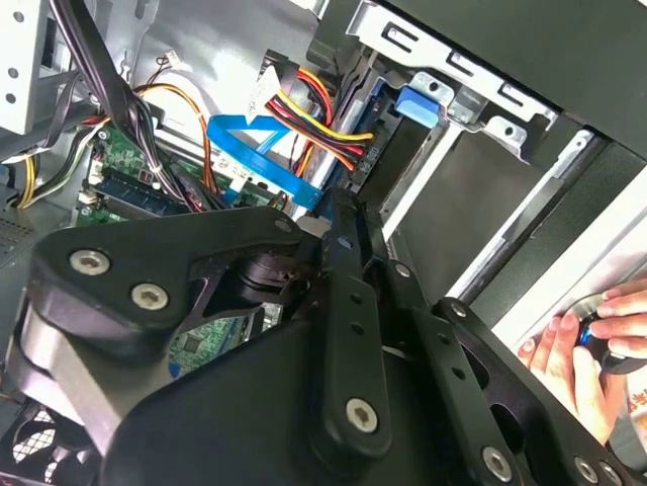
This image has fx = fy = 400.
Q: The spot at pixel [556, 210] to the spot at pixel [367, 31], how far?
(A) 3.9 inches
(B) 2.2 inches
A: A
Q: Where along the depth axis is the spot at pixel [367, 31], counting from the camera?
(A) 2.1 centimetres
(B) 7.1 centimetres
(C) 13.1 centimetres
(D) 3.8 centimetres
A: C
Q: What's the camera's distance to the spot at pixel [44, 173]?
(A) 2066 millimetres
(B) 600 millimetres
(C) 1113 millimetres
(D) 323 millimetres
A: D
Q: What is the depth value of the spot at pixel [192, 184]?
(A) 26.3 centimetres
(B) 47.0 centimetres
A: A
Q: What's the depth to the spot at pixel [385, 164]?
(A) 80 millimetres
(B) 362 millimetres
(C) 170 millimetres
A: C
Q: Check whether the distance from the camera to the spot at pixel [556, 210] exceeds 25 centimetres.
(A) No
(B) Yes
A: A
